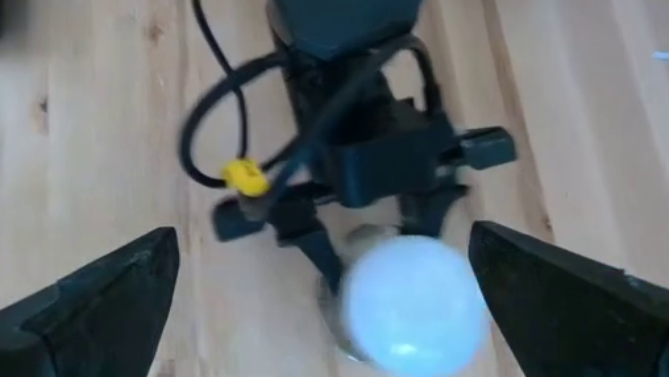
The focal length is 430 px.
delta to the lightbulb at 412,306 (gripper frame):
right 4.1 centimeters, then down 5.3 centimeters, then forward 4.6 centimeters
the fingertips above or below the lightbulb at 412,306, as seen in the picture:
above
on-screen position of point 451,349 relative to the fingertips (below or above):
below
